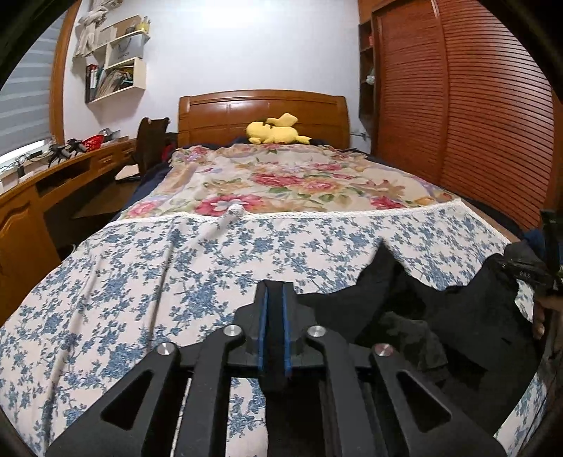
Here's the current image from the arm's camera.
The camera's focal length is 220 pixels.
The spot at <367, 149> vs the yellow plush toy near <274, 130>: is the first one farther from the camera? Yes or no?
Yes.
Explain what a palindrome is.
A palindrome is a word or phrase that reads the same forwards and backwards.
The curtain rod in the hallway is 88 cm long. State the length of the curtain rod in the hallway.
88 cm
Work out how far the spot at <134, 86> is from the red-and-pink floral cover near <281, 179>. Use m.
1.39 m.
What is the distance between the camera and the red-and-pink floral cover near <281, 179> (m)?
0.88 m.
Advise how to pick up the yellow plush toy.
Grip it gently around its body and lift it straight up.
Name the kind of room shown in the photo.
A bedroom
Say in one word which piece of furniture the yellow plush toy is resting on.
Bed
